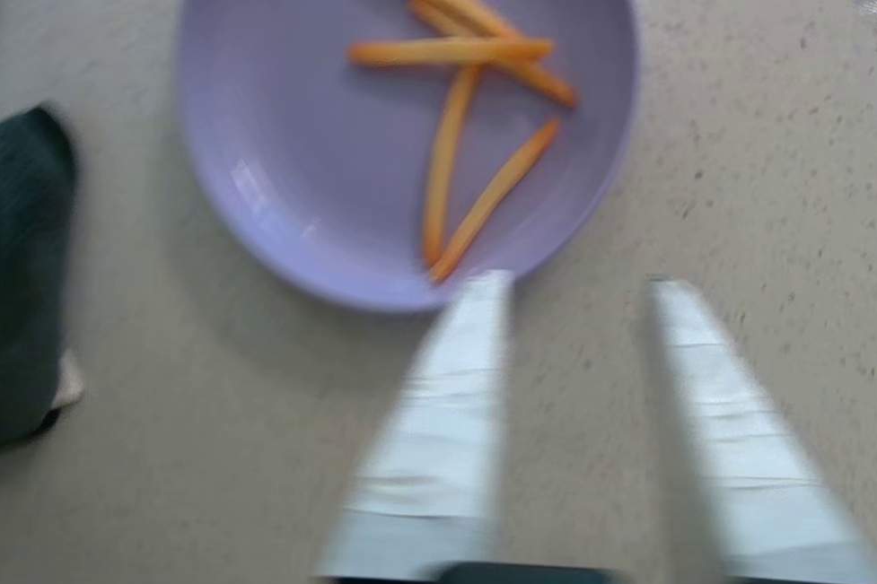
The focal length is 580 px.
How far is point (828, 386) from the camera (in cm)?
26.2
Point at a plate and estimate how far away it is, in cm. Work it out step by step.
Position in the image: (319, 161)
Edge pixels: (190, 156), (622, 156)
Apparent size = 622 - 190 = 432 px
Actual size ~ 18.5 cm
Distance = focal length * actual size / apparent size = 580 * 18.5 / 432 = 24.8 cm
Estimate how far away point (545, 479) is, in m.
0.280
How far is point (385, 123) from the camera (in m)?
0.260
